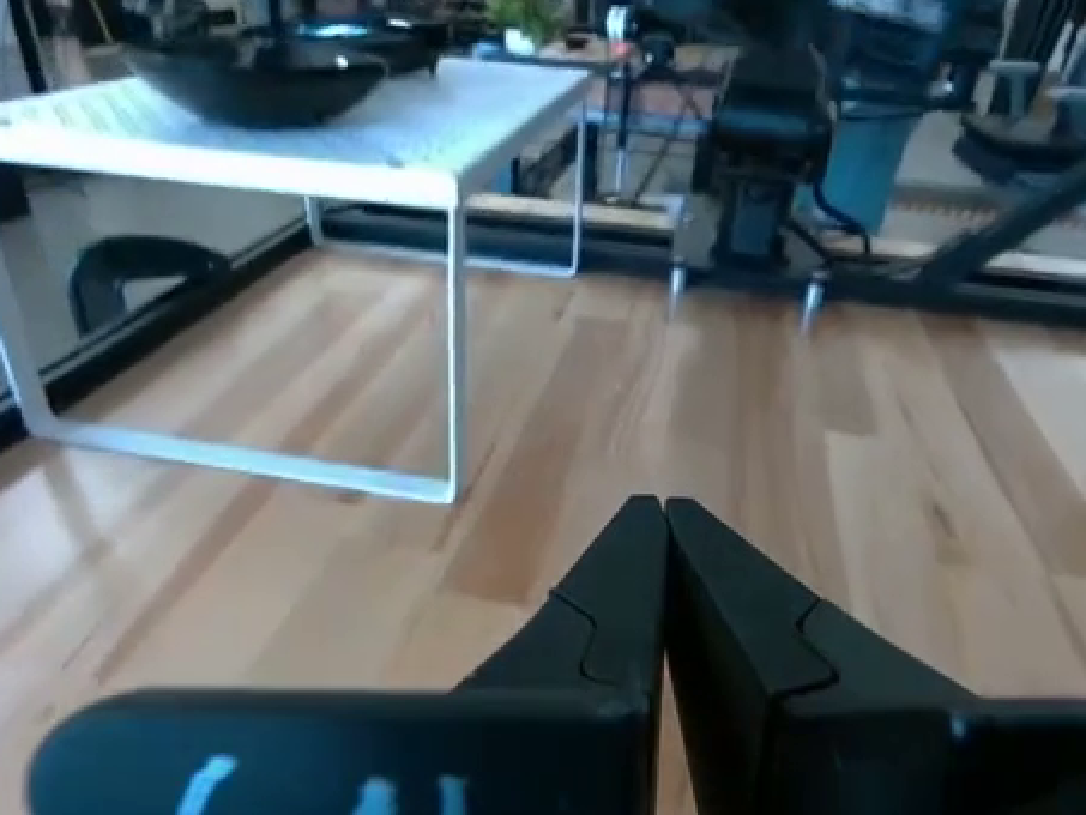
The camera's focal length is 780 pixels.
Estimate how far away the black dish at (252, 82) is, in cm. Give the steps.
Physical span ≈ 9.6 cm
Edge pixels: (149, 81), (379, 81)
Span in pixels = 379 − 149 = 230 px
Depth = focal length × physical span ÷ span in pixels = 780 × 9.6 ÷ 230 = 32.6 cm
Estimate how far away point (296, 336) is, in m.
0.510
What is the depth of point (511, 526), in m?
0.359
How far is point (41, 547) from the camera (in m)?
0.325
